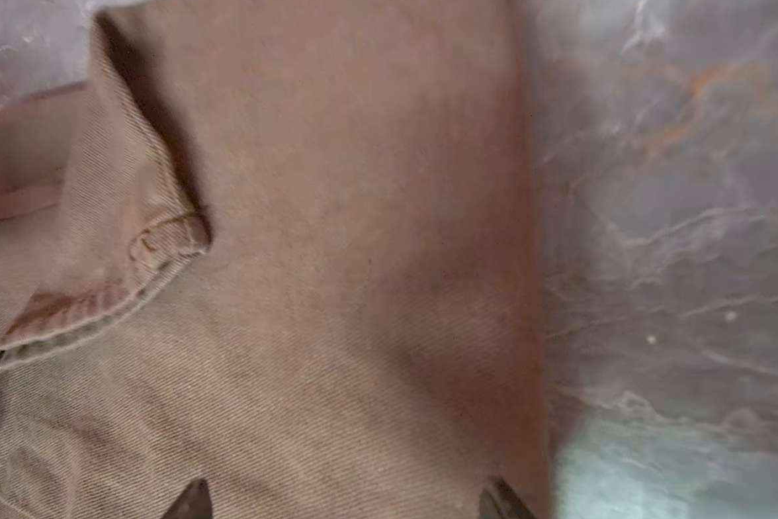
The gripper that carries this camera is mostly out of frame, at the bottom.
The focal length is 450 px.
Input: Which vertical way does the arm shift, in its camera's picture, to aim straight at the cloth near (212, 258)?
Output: Up.
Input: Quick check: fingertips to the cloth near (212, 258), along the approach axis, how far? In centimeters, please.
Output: Roughly 8.7 centimeters.
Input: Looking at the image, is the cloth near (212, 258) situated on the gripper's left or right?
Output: Left.
